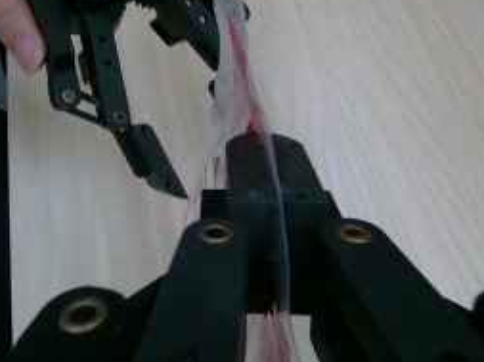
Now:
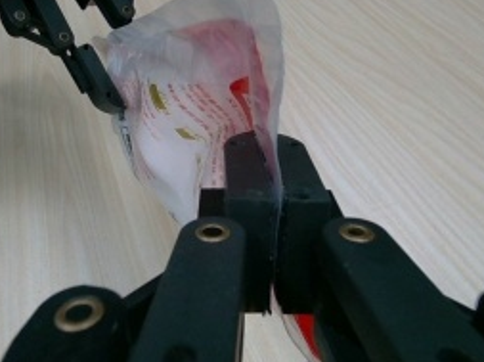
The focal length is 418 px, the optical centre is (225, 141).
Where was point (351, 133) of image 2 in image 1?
[374, 181]
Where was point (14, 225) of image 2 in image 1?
[43, 206]
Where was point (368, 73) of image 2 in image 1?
[407, 116]
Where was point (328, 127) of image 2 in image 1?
[354, 169]
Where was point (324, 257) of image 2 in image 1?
on the gripper
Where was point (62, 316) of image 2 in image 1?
on the gripper
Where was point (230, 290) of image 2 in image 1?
on the gripper
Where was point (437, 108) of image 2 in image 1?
[461, 174]
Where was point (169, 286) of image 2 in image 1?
on the gripper
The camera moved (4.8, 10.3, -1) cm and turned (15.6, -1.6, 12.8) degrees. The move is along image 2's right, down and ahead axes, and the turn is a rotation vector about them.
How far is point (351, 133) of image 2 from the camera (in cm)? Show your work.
Same point in image 1: (374, 181)
Lens distortion: small
With the camera's turn undone = (374, 181) rotated by (-15.6, 1.6, -12.8) degrees = (415, 263)
Shift in y = 263 - 133 = 130 px
Pixels from centre = 263 - 141 = 122 px
Depth = (focal length * move down - pixels from centre * move ahead) / shift = (418 * 10.3 - 122 * (-1)) / 130 = (4305.4 - (-122)) / 130 = 4427.4 / 130 = 34.1 cm
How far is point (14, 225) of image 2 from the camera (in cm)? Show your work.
Same point in image 1: (43, 206)
Lens distortion: small
With the camera's turn undone = (43, 206) rotated by (-15.6, 1.6, -12.8) degrees = (73, 371)
Shift in y = 371 - 225 = 146 px
Pixels from centre = 371 - 141 = 230 px
Depth = (focal length * move down - pixels from centre * move ahead) / shift = (418 * 10.3 - 230 * (-1)) / 146 = (4305.4 - (-230)) / 146 = 4535.4 / 146 = 31.1 cm
